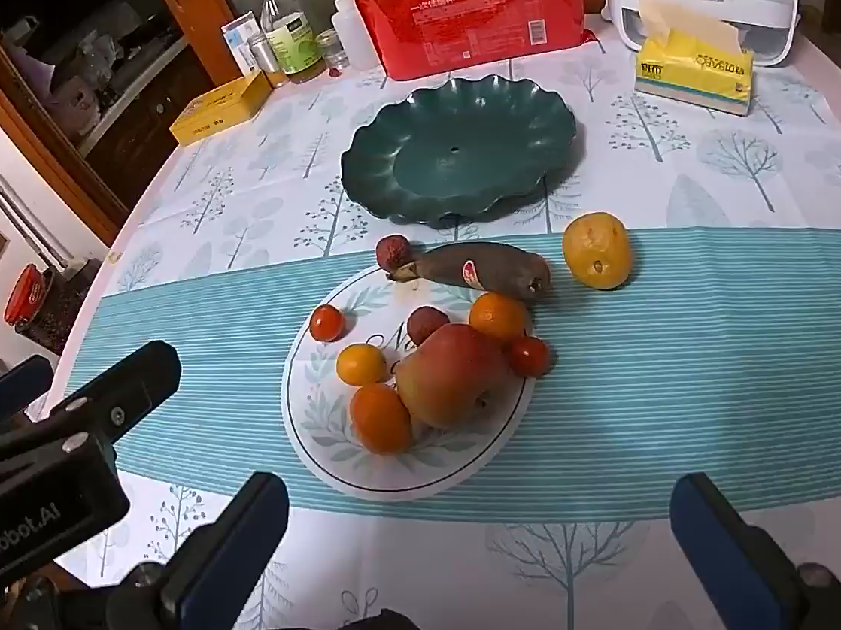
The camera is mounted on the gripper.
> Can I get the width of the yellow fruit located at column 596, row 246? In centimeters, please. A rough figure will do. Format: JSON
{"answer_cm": 5}
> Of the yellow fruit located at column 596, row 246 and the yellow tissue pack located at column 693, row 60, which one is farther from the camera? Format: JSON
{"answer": "yellow tissue pack"}
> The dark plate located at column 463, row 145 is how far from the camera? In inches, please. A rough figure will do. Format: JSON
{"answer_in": 18}
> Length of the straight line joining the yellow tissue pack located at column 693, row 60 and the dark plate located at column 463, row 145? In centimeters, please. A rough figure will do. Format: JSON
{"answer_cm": 27}
